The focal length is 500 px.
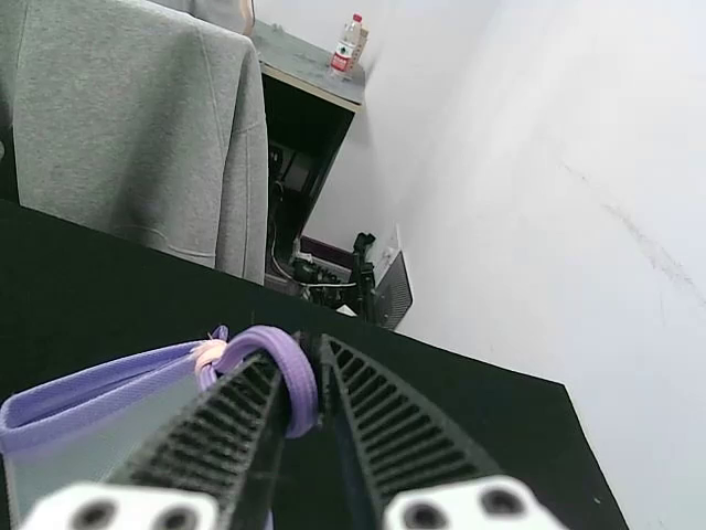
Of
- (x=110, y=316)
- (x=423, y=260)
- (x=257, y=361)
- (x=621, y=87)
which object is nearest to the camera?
(x=257, y=361)

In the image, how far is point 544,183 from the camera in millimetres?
1006

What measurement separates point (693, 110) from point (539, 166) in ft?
1.14

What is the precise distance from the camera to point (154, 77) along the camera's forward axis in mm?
667

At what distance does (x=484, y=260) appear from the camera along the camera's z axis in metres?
1.12

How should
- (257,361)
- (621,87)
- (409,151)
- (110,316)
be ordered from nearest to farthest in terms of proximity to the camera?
(257,361)
(110,316)
(621,87)
(409,151)

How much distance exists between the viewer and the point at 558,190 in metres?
0.95

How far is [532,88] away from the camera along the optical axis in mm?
1190

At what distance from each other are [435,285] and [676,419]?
2.517 ft

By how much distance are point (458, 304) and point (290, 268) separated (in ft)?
2.92

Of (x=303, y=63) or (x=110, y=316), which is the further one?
(x=303, y=63)

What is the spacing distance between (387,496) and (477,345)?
991 mm

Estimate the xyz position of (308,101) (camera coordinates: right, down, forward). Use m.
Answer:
(-0.134, -0.582, 1.827)

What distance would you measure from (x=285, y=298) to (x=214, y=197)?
8.97 inches

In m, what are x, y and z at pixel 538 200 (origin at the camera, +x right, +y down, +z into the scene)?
(0.390, -0.119, 1.002)

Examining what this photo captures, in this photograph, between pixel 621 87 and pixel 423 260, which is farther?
pixel 423 260

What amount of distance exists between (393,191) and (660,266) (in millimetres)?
1304

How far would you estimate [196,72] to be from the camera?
2.253ft

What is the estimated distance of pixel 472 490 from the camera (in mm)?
80

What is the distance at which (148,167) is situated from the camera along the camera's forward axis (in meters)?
0.76

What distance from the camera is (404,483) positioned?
8.7 centimetres

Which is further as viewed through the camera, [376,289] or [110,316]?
[376,289]

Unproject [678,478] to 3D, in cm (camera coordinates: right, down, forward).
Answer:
(37.1, 24.3, 54.9)
